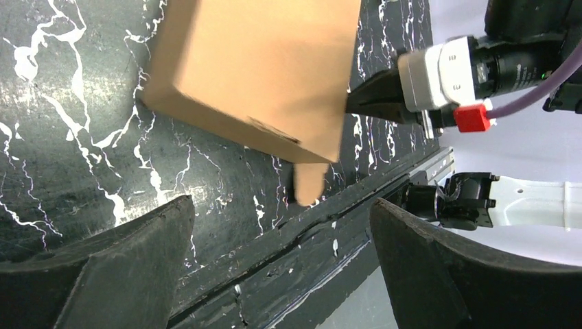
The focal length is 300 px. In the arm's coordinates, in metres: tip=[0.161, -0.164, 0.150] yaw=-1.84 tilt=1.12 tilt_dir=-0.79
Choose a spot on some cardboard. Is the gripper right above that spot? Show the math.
Cardboard: pixel (251, 63)
Spot straight below the gripper: (163, 190)
Gap right in the image ≈ 0.041 m
Gap up in the image ≈ 0.102 m
Image right, in the arm's axes = (cos(yaw), sin(yaw)) = (cos(-1.84), sin(-1.84)) = (-0.266, -0.964)
Image up, in the arm's axes = (-sin(yaw), cos(yaw)) = (0.964, -0.266)
Move = gap right × image right + gap up × image up = 0.041 × (-0.266, -0.964) + 0.102 × (0.964, -0.266) = (0.087, -0.067) m
Goal = tip + move = (0.161, -0.164) + (0.087, -0.067) = (0.248, -0.231) m
Distance to move = √(0.087² + (-0.067)²) = 0.110 m
Lined up (within 0.02 m)? 0.110 ≥ 0.02, so no
